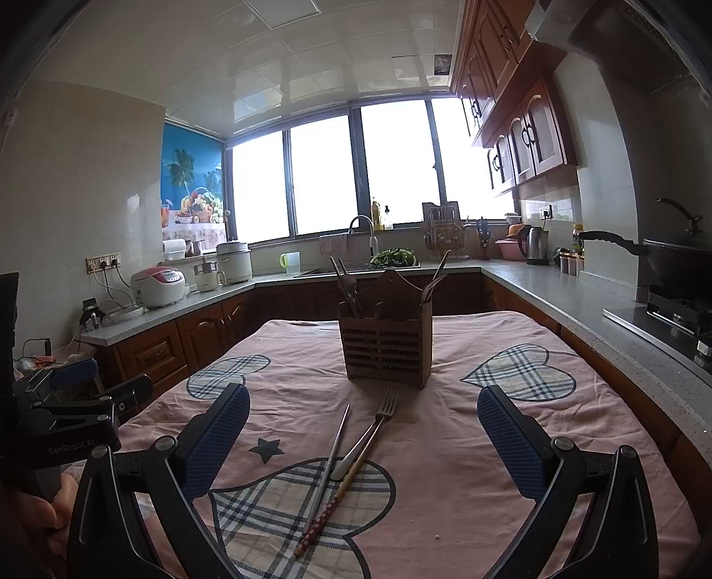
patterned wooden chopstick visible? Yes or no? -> yes
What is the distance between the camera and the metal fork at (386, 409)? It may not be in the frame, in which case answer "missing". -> 37.2 cm
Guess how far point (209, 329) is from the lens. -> 130.3 cm
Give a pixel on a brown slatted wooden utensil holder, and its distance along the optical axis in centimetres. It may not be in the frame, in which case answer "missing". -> (386, 350), 43.8 cm
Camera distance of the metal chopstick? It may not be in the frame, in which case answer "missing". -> 26.6 cm
